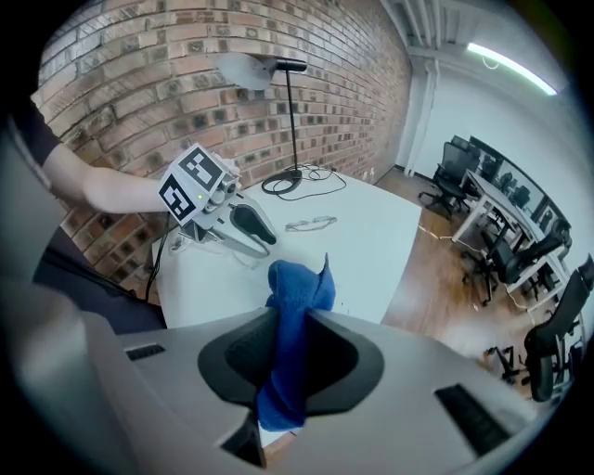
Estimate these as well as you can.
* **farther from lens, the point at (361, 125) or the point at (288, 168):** The point at (361, 125).
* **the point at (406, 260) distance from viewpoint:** 288 millimetres.
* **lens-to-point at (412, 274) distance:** 1051 millimetres.
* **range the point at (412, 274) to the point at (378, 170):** 1647 millimetres.
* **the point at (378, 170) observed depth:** 1899 millimetres.
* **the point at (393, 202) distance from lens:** 455 millimetres.
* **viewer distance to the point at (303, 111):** 533 millimetres.
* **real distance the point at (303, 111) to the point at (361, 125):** 751 millimetres.
